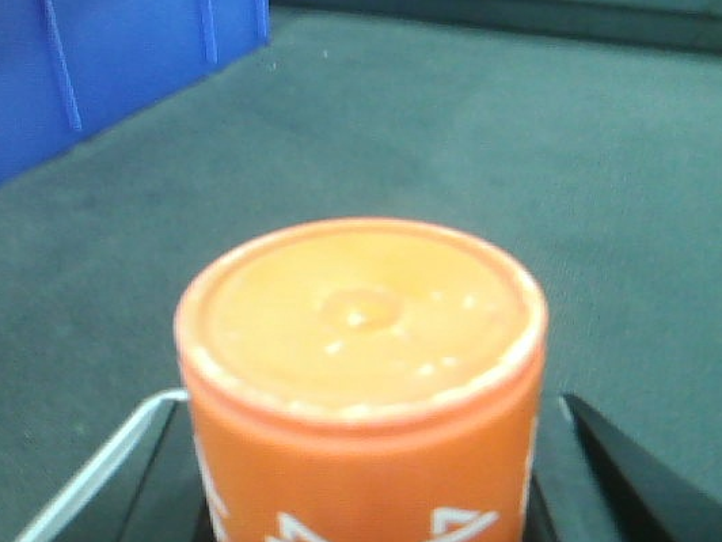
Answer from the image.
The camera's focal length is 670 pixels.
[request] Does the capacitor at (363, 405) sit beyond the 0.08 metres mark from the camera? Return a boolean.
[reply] False
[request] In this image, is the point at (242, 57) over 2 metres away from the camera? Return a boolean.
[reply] False
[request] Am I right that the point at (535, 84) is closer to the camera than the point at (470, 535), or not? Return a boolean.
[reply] False
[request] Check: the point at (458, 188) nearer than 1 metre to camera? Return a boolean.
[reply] True
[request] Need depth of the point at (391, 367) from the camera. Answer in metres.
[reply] 0.069 metres
